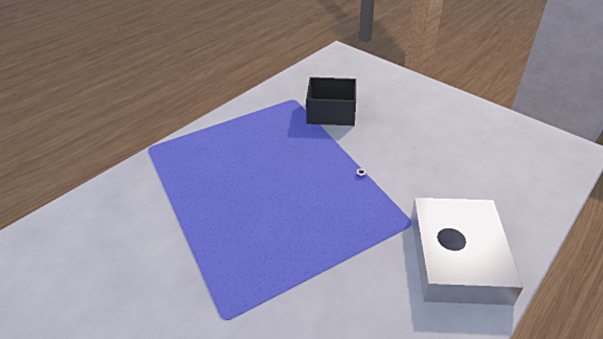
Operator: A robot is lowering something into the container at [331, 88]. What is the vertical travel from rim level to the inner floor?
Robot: 4.7 centimetres
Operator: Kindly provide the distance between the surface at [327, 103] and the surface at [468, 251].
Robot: 32.1 centimetres
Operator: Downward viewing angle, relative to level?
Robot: 44°
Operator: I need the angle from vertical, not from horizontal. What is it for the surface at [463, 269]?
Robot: 90°
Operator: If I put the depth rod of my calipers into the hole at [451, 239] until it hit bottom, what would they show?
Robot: 2.5 centimetres
